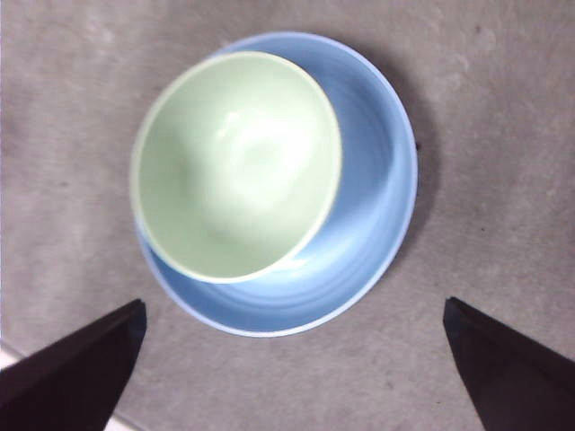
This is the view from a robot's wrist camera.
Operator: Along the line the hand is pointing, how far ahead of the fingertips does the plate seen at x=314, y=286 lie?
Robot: 12.8cm ahead.
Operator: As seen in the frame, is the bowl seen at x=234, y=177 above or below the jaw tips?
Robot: In the frame, the bowl seen at x=234, y=177 is above the jaw tips.
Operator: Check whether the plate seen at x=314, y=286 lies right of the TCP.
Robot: yep
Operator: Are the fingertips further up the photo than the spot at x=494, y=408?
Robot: Yep.
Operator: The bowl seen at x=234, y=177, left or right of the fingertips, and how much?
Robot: 4.5cm left.
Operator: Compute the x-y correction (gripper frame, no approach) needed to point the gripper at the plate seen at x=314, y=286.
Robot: You'd move 1.3cm right and 7.0cm down.
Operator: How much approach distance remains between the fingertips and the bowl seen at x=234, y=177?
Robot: 18.6cm from the fingertips.
